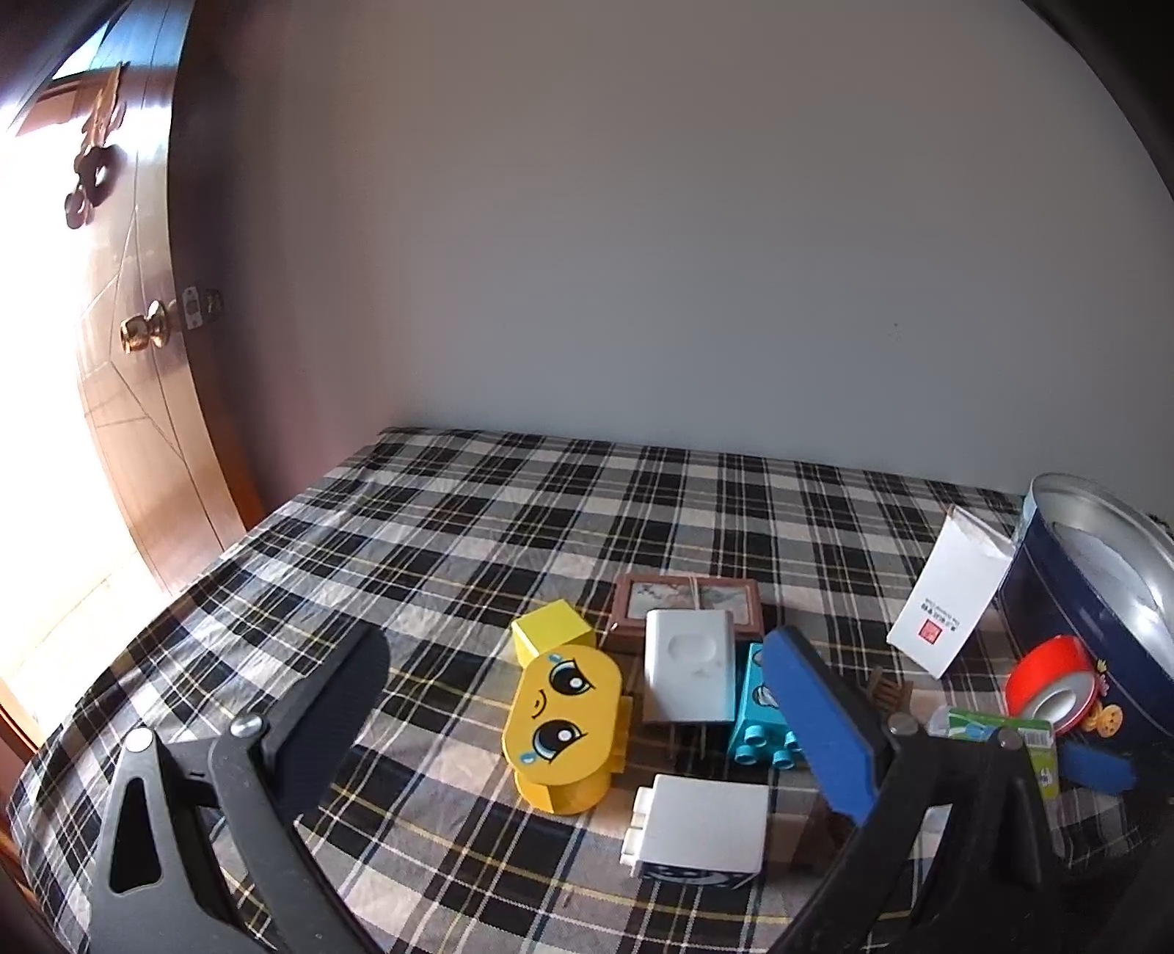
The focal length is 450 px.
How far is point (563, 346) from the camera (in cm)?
39.5
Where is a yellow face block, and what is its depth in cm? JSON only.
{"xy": [564, 740], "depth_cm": 13.8}
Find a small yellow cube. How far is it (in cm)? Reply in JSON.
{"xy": [556, 624], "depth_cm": 19.0}
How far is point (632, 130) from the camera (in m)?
0.277
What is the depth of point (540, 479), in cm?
36.5
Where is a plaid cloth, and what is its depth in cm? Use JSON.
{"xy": [434, 538], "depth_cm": 30.0}
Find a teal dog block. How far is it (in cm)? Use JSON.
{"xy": [760, 740], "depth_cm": 13.7}
